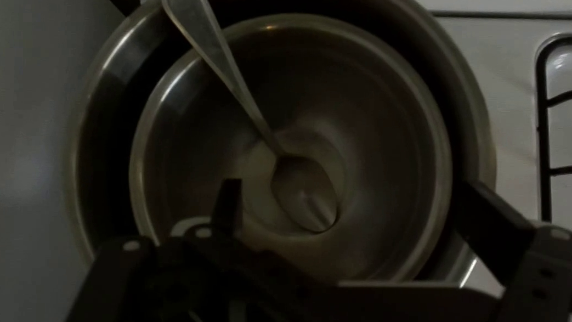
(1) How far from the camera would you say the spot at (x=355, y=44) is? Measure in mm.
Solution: Roughly 229 mm
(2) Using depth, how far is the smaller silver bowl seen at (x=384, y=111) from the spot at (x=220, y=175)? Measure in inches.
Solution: Roughly 4.7 in
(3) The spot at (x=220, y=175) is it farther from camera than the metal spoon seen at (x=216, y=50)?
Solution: Yes
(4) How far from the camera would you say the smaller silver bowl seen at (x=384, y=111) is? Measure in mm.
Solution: Roughly 247 mm
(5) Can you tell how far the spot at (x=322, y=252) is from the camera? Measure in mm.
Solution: Roughly 283 mm
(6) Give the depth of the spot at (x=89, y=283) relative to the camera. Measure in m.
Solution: Roughly 0.092 m
